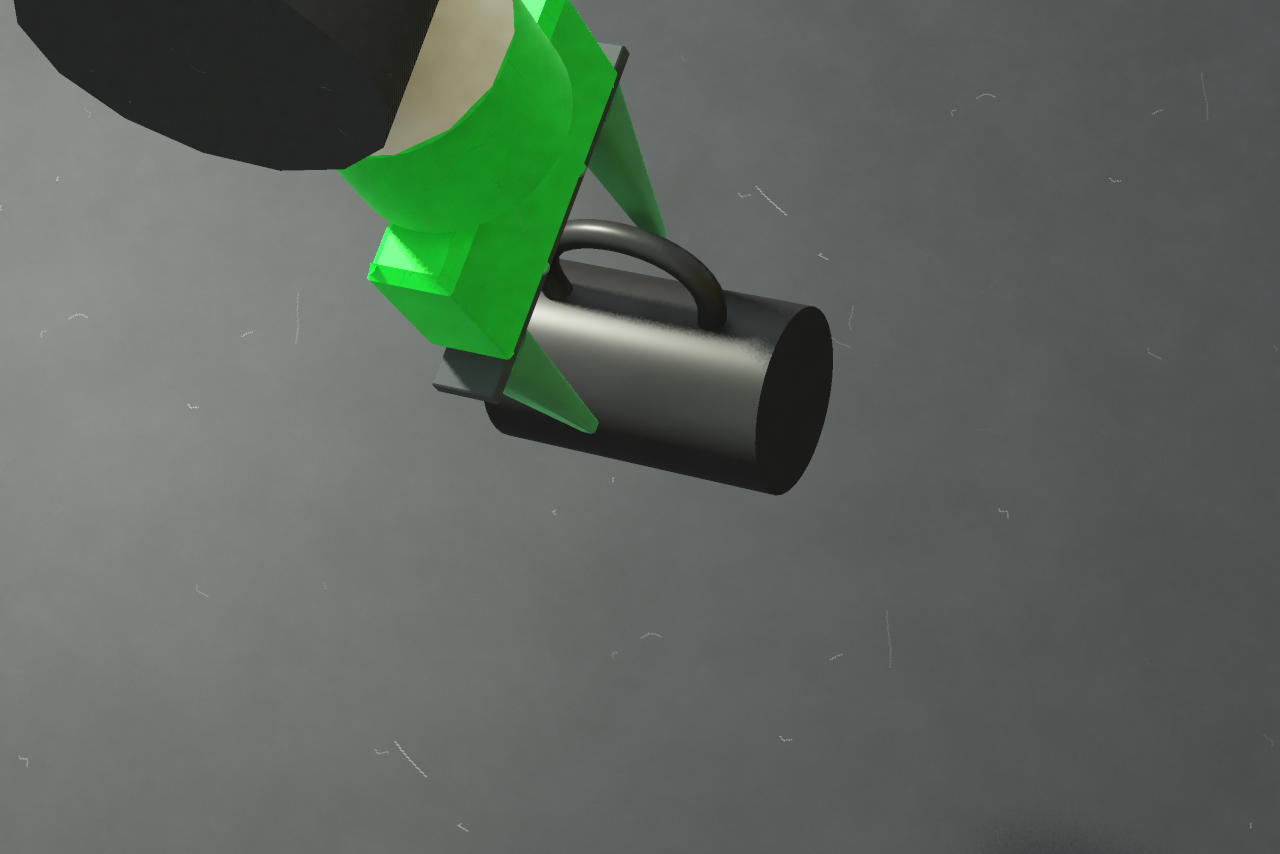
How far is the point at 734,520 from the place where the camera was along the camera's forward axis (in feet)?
3.589

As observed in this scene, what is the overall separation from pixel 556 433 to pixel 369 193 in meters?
0.196

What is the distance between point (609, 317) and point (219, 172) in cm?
41.4

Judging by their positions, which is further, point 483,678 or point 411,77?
point 483,678

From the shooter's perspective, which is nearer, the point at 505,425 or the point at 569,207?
the point at 569,207

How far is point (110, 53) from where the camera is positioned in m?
0.576

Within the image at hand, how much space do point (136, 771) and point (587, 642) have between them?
0.207 m

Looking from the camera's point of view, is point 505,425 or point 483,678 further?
point 483,678

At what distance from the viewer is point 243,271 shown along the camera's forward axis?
115.6cm

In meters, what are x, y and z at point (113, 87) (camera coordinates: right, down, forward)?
(-0.130, -0.084, 0.592)

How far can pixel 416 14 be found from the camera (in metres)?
0.567

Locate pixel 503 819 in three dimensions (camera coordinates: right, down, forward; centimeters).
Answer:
(-5.9, 17.1, 104.4)

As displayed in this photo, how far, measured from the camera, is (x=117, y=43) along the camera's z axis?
1.871 ft

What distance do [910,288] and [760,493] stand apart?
126 millimetres

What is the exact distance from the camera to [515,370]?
726mm

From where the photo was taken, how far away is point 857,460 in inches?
43.41

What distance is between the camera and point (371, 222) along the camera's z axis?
1163mm

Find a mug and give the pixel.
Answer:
(677,365)
